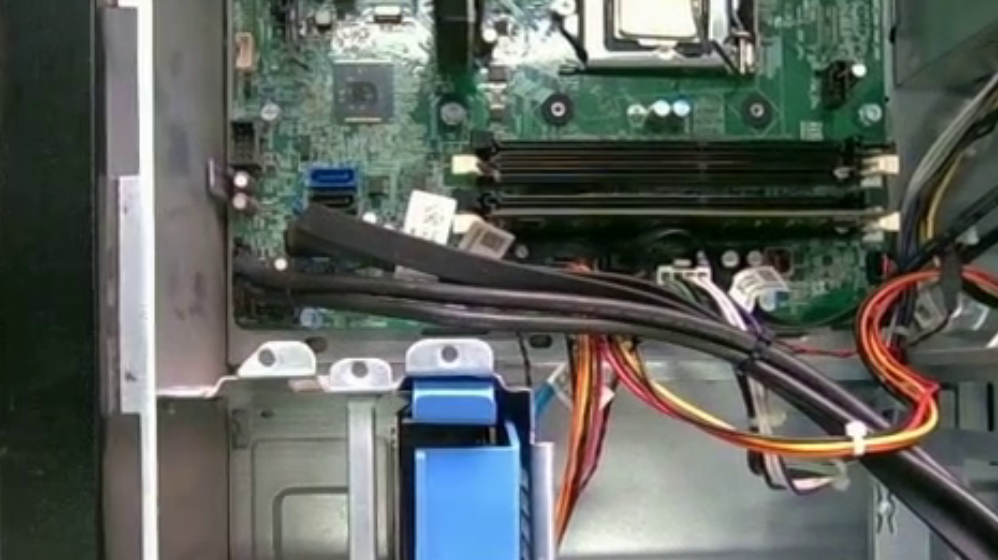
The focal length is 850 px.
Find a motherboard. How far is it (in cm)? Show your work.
Position in the image: (599, 56)
Edge pixels: (232, 83), (885, 83)
Apparent span = 885 - 232 = 653 px
True span: about 24.3 cm
Depth = focal length * true span / apparent span = 850 * 24.3 / 653 = 31.6 cm
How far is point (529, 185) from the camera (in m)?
0.301
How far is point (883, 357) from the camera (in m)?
0.278
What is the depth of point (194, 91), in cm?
26.8
